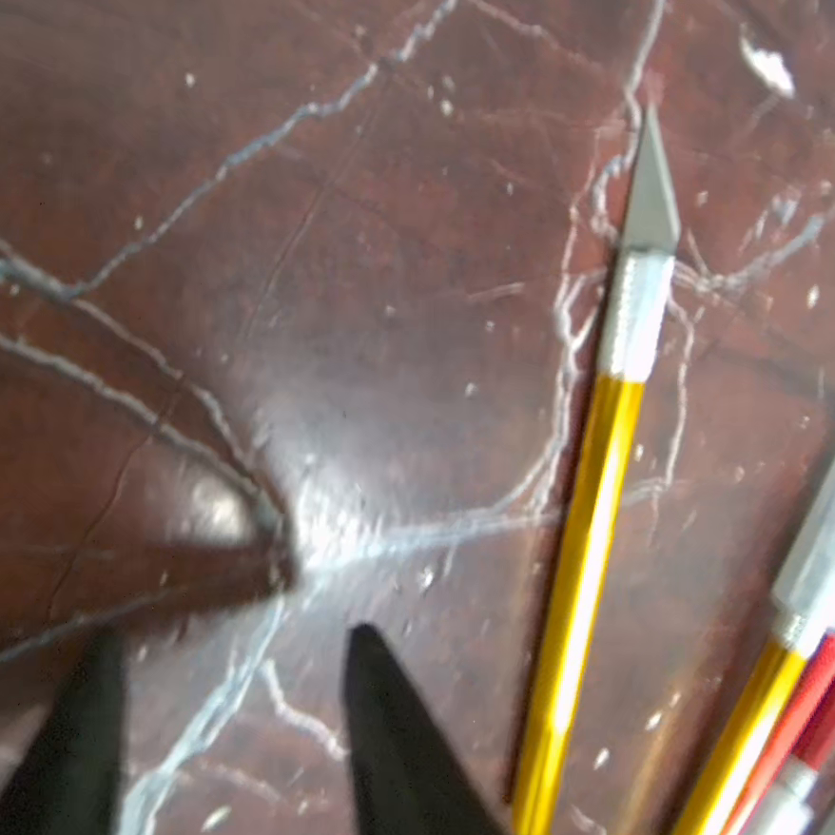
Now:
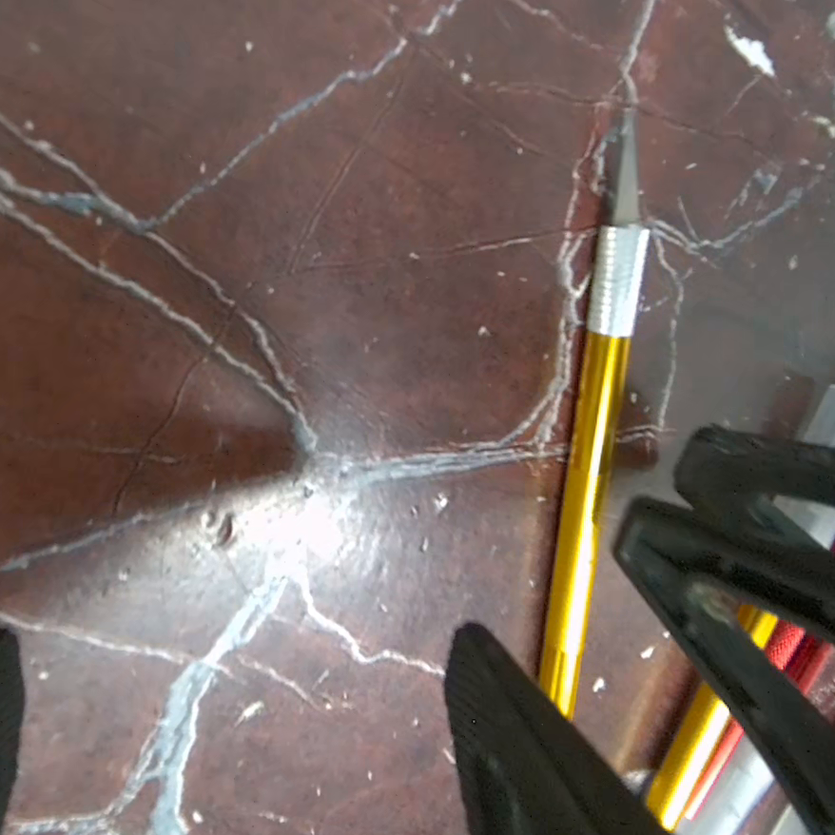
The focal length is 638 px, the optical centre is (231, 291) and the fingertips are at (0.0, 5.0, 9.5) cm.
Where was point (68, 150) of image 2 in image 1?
out of view
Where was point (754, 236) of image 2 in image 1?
[771, 269]
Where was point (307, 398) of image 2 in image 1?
[270, 475]
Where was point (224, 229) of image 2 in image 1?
[167, 292]
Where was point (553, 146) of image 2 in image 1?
[548, 180]
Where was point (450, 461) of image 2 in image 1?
[436, 533]
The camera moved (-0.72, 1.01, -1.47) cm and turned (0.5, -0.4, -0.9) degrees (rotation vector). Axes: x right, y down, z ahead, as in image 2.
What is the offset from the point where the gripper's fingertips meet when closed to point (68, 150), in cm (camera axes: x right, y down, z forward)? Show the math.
In image 1: out of view, so can't triangulate
Estimated depth ≈ 9.4 cm
Right of the camera ≈ -2.4 cm
Down from the camera ≈ -1.9 cm
Offset = (right, down, depth) - fingertips = (-2.4, -1.9, 9.4) - (0.0, 5.0, 9.5) = (-2.4, -6.9, -0.1) cm
If I closed now, would that point be between the fingertips? no
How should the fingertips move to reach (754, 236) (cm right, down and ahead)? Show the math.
In image 1: (771, 269)
Lens distortion: small
Corrected for the turn = (771, 269) rotated by (-0.5, 0.4, 0.9) degrees = (779, 283)
Parallax in y = 283 - 236 = 47 px
Pixels from centre = 283 - 291 = -8 px
Depth = (focal length × move down - pixels from centre × move ahead) / parallax = (638 × 1.01 - (-8) × (-1.47)) / 47 = (644.38 - 11.76) / 47 = 632.62 / 47 = 13.5 cm
Right of the camera = (x - centre x) × depth / focal length = (754 - 231) × 13.5 / 638 = 11.1 cm
Down from the camera = (y - centre y) × depth / focal length = (236 - 291) × 13.5 / 638 = -1.2 cm
Offset = (right, down, depth) - fingertips = (11.1, -1.2, 13.5) - (0.0, 5.0, 9.5) = (11.1, -6.2, 4.0) cm
If I closed now, would that point be between the fingertips? no
